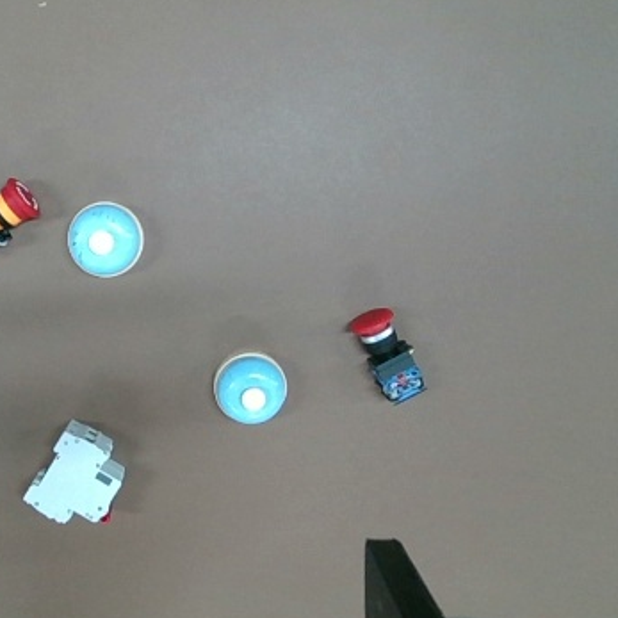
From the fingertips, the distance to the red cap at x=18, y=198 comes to 44.3 centimeters.
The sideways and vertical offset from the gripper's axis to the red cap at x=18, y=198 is 13.8 centimeters left and 9.8 centimeters up.
